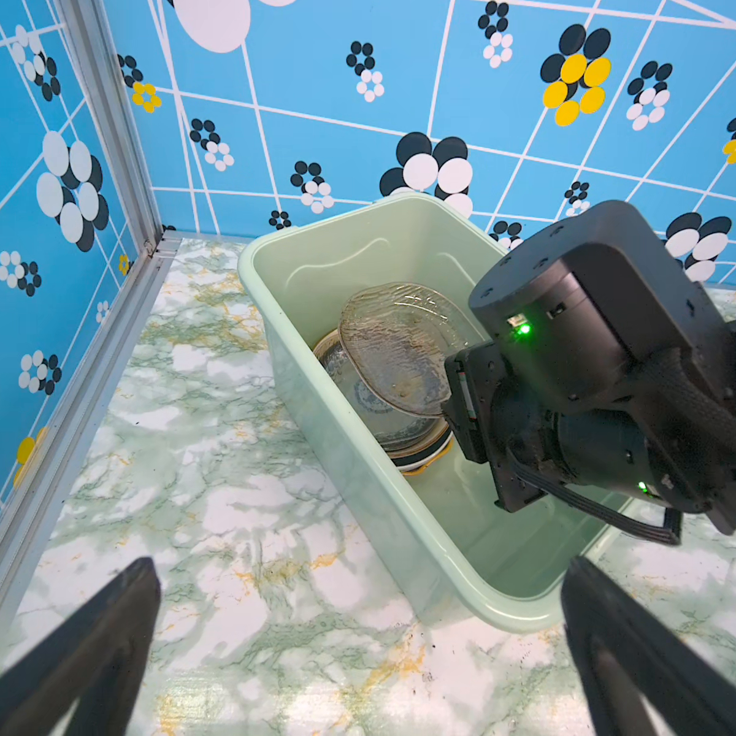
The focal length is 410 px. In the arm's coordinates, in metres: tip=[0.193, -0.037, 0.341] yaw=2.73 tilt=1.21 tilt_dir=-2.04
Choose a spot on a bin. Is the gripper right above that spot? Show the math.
Bin: pixel (318, 267)
Going straight down, the gripper lands at: (299, 701)
Error right in the picture: about -0.012 m (measured in the arm's xy plane; from this camera angle, the point appears right of the landing spot)
Error up in the picture: about 0.343 m
Picture right, in the arm's axes = (cos(yaw), sin(yaw)) = (cos(2.73), sin(2.73)) = (-0.916, 0.400)
Picture up, in the arm's axes = (-sin(yaw), cos(yaw)) = (-0.400, -0.916)
Move = error right * picture right + error up * picture up = -0.012 * (-0.916, 0.400) + 0.343 * (-0.400, -0.916) = (-0.126, -0.319) m
Goal = tip + move = (0.193, -0.037) + (-0.126, -0.319) = (0.067, -0.356) m
Length of the move = sqrt((-0.126)^2 + (-0.319)^2) = 0.343 m
Lined up (within 0.02 m)? 0.343 >= 0.02, so no
